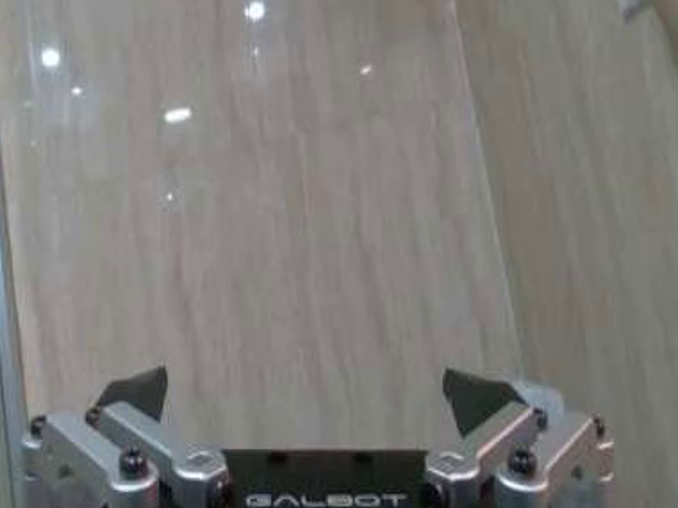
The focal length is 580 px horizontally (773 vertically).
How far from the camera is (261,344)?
1.271 meters

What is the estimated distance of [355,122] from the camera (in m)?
1.349

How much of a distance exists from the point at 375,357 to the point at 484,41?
22.59 inches

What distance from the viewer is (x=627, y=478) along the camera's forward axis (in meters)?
1.024

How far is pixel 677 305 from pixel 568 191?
0.262 metres

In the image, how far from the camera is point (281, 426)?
1262 millimetres

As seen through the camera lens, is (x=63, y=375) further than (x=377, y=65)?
No

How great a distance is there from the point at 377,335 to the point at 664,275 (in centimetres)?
59.0

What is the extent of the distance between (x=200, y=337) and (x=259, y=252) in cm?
19.1

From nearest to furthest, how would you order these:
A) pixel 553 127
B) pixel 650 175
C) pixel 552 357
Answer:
pixel 650 175, pixel 553 127, pixel 552 357

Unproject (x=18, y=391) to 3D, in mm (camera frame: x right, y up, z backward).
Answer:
(-673, -218, -1172)

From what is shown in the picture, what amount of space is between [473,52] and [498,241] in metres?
0.331

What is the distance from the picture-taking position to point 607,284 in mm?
1006

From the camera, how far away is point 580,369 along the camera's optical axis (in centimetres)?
113.0

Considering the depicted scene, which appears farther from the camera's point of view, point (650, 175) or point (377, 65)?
point (377, 65)

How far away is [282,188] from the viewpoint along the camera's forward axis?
131.0 centimetres

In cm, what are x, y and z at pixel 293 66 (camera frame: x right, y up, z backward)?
(-10.6, 33.1, -133.4)

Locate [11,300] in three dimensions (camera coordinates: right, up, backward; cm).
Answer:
(-70.1, -7.6, -118.2)

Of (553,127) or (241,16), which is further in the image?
(241,16)

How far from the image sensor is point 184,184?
1.273 m

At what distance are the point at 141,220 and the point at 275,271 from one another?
31.0cm

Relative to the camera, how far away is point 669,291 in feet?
2.858

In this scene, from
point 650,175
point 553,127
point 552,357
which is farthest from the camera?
point 552,357
